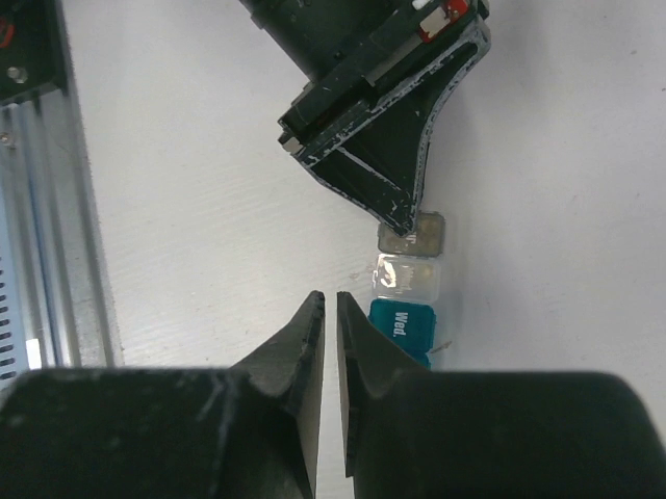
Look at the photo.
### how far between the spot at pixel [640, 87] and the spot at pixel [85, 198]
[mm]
My estimate is 405 mm.

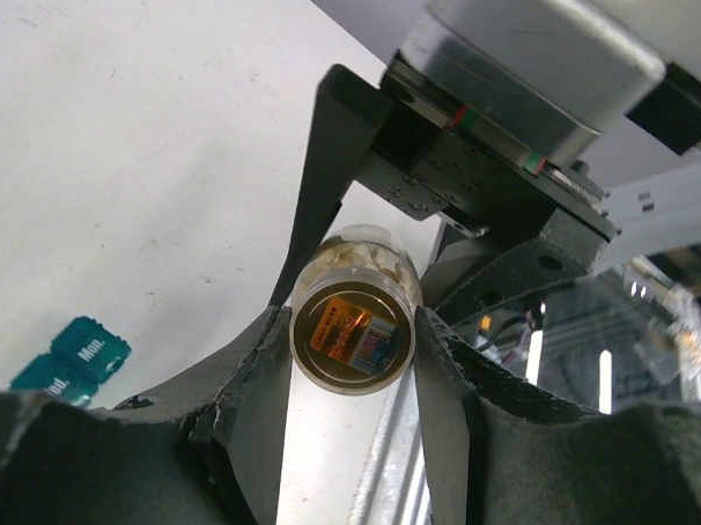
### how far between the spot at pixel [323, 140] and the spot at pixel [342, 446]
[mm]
My estimate is 286 mm.

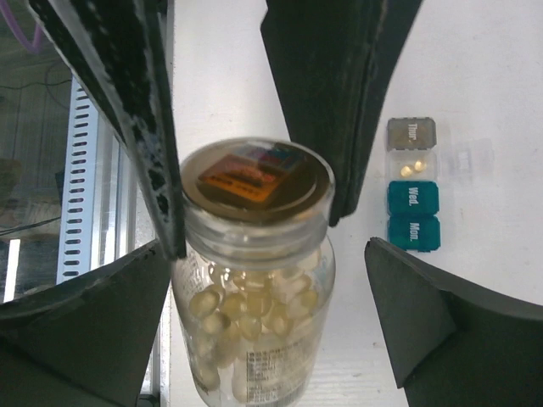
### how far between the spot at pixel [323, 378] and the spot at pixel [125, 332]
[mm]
My estimate is 224 mm.

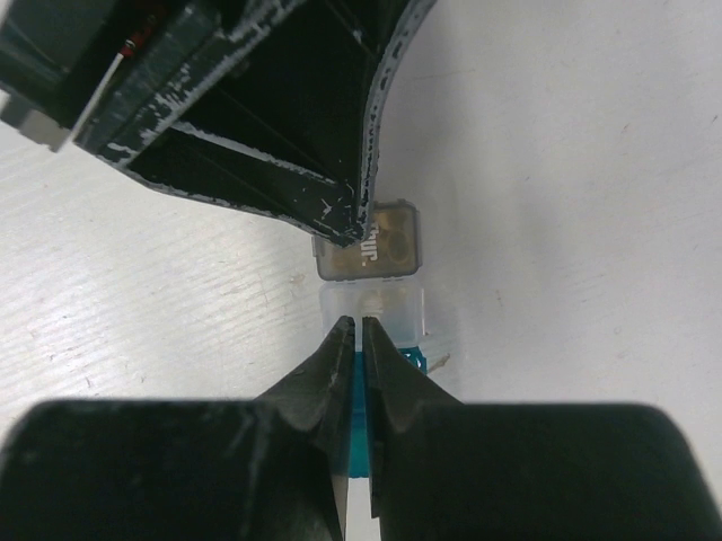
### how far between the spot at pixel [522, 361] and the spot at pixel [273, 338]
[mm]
My estimate is 112 mm.

